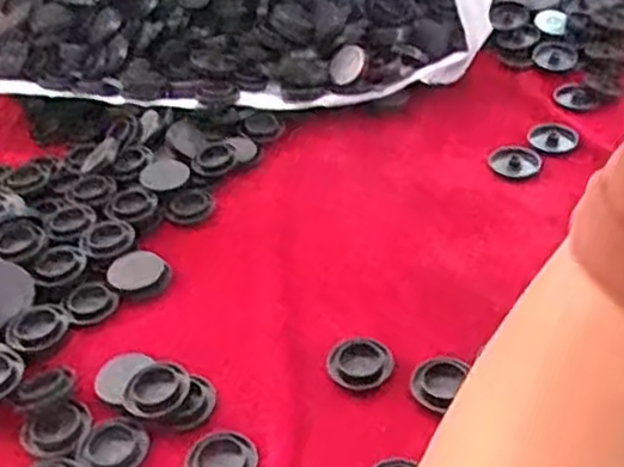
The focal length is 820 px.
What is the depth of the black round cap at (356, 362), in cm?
43.0
